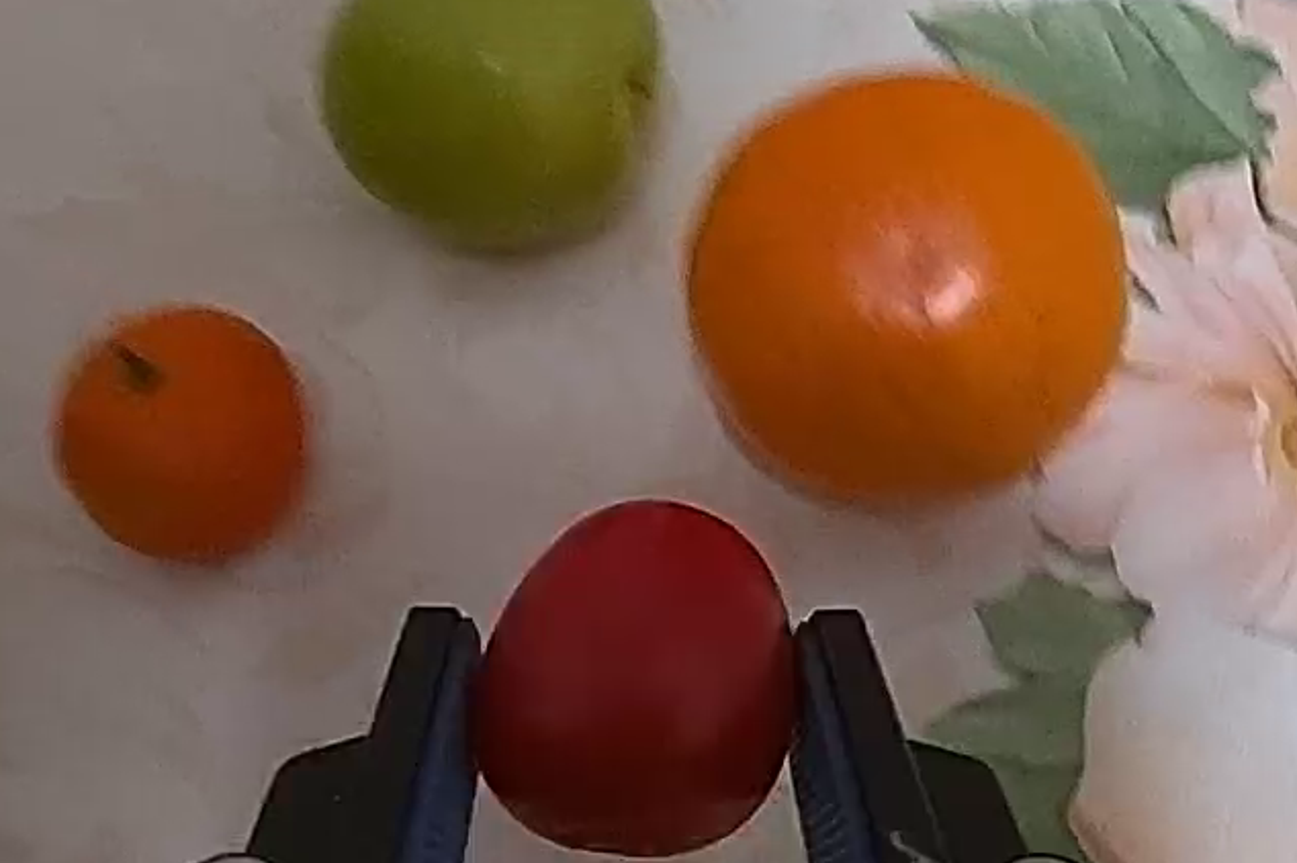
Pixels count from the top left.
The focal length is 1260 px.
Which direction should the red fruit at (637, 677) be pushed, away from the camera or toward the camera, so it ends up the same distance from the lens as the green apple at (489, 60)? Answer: away from the camera
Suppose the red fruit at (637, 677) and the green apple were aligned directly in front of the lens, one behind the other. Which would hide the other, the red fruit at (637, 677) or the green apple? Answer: the red fruit
